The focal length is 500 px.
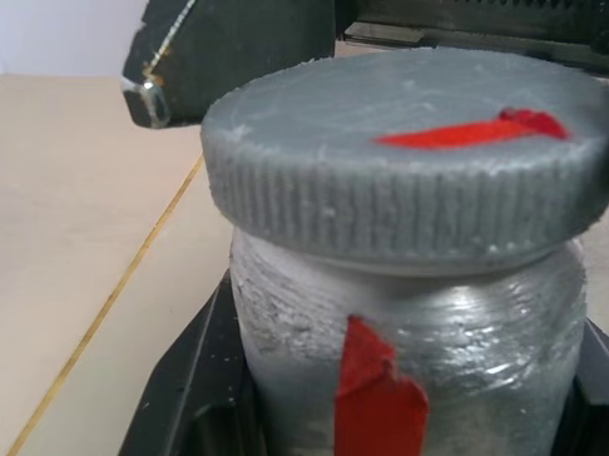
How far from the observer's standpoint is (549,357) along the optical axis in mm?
55

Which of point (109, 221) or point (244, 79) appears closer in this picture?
point (244, 79)

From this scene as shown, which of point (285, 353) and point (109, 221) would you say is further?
point (109, 221)

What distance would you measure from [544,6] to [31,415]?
0.892ft

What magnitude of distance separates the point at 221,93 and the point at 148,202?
0.362 m

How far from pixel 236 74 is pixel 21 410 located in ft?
0.826

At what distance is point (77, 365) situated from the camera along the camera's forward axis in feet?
0.889

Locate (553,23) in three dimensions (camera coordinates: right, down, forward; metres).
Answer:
(0.048, -0.040, 0.094)

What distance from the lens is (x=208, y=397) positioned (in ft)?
0.195

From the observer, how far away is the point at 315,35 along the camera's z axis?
3.39 inches

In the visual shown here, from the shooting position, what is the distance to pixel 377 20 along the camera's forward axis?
0.349 ft

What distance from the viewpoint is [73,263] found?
34.3 centimetres

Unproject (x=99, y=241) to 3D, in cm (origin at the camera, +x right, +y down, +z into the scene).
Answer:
(-14.8, 1.0, 36.4)

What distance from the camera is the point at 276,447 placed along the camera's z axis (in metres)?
0.066

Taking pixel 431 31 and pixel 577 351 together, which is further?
pixel 431 31

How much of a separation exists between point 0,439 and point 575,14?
0.917ft

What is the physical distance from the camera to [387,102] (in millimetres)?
58

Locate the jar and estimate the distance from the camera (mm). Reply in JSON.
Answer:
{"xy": [411, 372], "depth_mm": 52}
